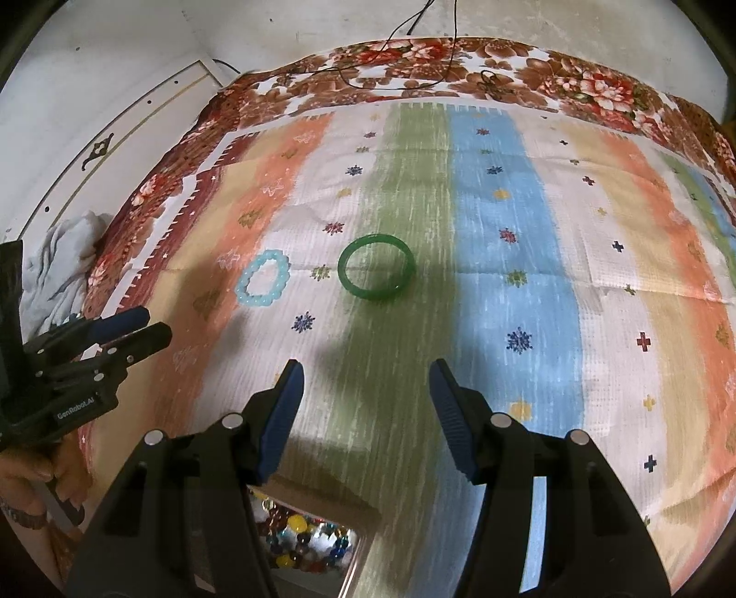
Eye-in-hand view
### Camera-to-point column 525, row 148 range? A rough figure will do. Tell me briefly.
0.33 meters from the camera.

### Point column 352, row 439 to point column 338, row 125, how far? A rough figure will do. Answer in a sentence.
I'd say 0.50 meters.

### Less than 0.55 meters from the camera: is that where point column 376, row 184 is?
yes

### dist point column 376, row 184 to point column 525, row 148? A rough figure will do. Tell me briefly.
Somewhere around 0.24 meters.

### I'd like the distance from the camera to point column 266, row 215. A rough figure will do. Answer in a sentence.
It's about 0.35 meters away.

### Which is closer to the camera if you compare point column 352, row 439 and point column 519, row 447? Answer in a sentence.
Point column 519, row 447 is closer.

